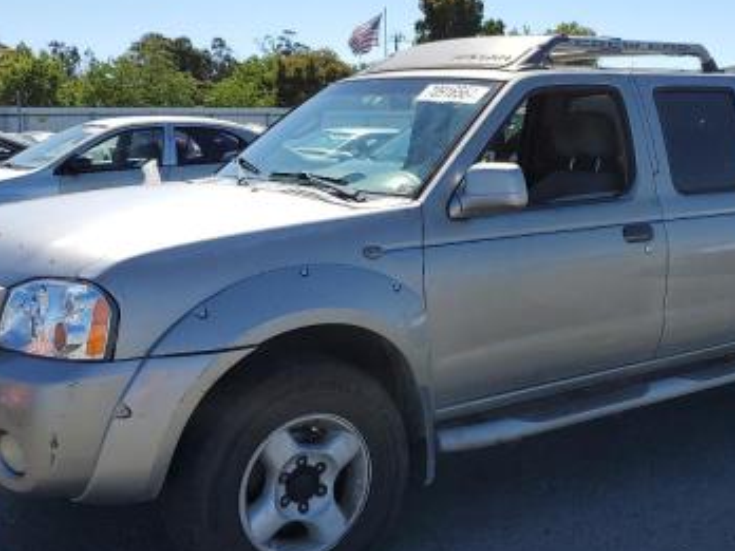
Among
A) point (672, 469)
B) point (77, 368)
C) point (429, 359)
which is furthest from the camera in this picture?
point (672, 469)

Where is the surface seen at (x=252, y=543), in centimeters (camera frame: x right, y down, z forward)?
(-38, 90, 382)

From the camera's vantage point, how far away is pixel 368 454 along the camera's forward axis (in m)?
4.04

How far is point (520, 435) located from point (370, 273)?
0.95 metres

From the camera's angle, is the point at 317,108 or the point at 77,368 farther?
the point at 317,108

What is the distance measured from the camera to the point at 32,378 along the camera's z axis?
356 centimetres

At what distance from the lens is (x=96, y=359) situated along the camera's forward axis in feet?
11.8

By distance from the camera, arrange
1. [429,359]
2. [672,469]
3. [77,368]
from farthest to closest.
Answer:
1. [672,469]
2. [429,359]
3. [77,368]

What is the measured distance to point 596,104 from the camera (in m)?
5.04

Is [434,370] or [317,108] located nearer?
[434,370]

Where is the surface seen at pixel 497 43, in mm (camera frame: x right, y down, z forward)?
(610, -1094, 5143)

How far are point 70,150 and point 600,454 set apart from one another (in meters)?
7.36

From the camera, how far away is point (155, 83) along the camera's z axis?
5374 centimetres

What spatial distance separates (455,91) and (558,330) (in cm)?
113

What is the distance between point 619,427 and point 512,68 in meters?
2.24

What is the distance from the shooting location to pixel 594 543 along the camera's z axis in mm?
4459

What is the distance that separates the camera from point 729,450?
5.62 m

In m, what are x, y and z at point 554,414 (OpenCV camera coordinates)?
(0.78, 0.58, 4.56)

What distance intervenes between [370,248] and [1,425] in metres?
1.35

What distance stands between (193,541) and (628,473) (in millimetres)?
2392

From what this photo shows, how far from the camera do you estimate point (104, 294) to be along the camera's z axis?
3599 millimetres

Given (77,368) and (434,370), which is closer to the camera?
(77,368)

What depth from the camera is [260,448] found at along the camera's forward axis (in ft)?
12.5
